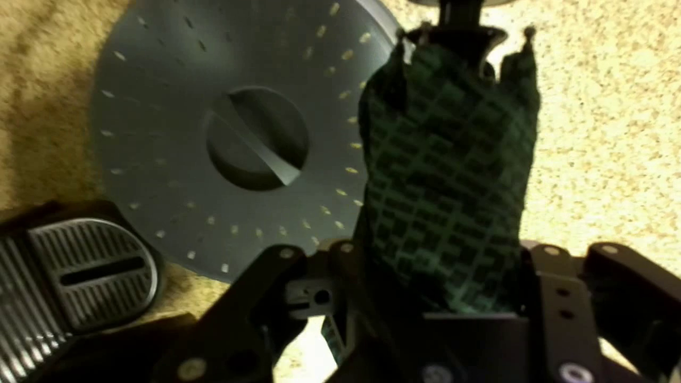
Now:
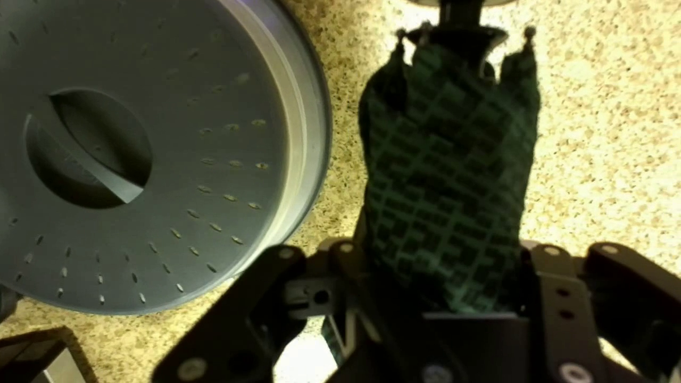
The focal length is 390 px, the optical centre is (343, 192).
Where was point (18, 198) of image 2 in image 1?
[196, 185]
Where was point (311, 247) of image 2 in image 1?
hidden
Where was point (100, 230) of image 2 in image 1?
[262, 209]
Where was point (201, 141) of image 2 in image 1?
[352, 127]
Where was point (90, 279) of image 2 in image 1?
[250, 253]
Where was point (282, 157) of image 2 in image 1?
hidden
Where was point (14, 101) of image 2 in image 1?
[199, 102]
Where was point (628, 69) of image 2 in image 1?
out of view
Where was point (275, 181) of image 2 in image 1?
hidden
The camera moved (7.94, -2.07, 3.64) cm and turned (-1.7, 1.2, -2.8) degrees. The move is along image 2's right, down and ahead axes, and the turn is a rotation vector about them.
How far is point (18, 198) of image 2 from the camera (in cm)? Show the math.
Same point in image 1: (196, 185)
Lens distortion: small
Corrected for the turn = (196, 185) rotated by (1.7, -1.2, 2.8) degrees = (187, 166)
Parallax in x = 187 - 18 = 169 px
Pixels from centre = 187 - 343 = -156 px
Depth = (focal length * move right - pixels from centre * move ahead) / parallax = (390 * 7.94 - (-156) * 3.64) / 169 = (3096.6 - (-567.84)) / 169 = 3664.44 / 169 = 21.7 cm
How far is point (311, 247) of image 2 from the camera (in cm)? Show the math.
Same point in image 1: hidden, so can't triangulate
Estimated depth ≈ 32.4 cm
